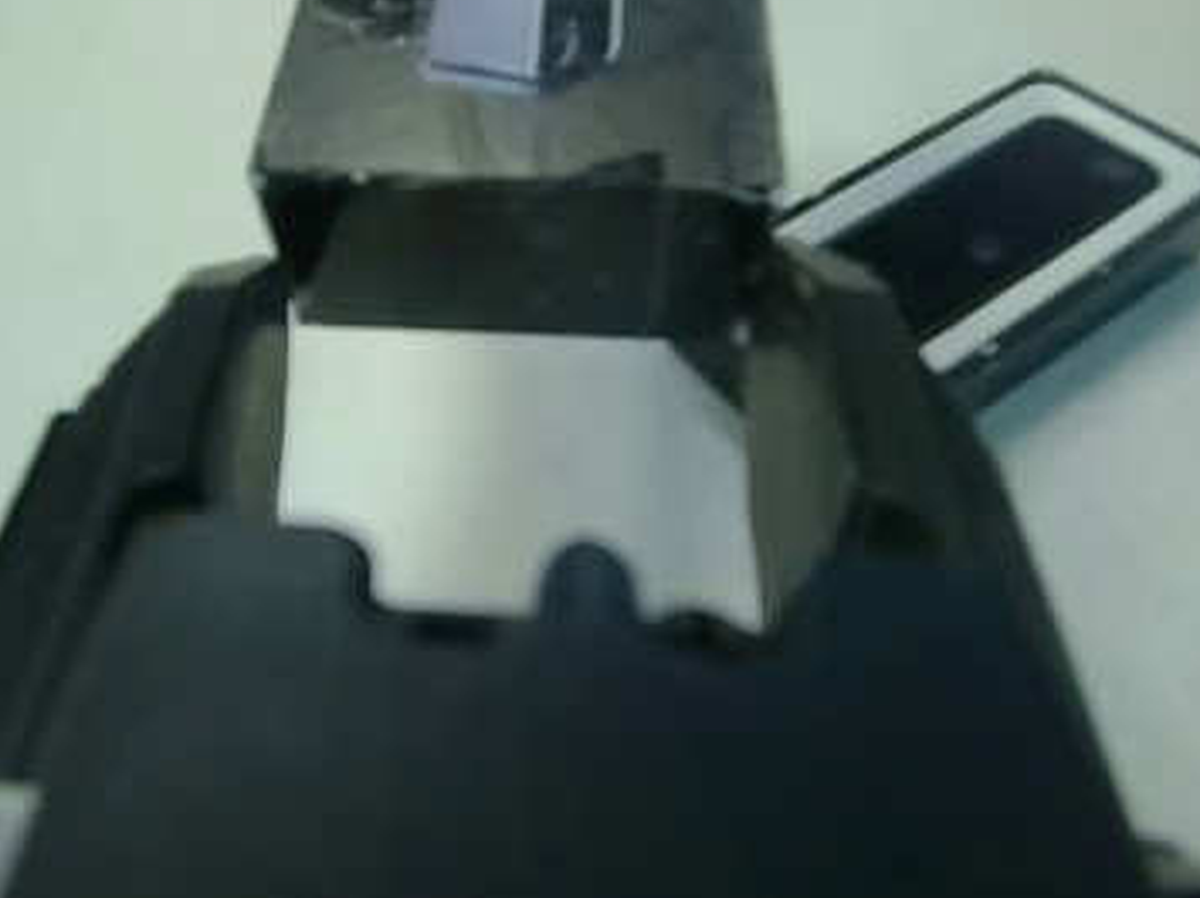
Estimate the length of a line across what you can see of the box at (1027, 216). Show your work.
Real size ≈ 5.8 cm
Edges: (955, 112), (1100, 321)
Size in the image = √((1100 - 955)² + (321 - 112)²) = 254 px
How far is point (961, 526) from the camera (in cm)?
7.3
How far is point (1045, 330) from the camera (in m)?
0.20
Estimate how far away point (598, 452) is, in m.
0.21
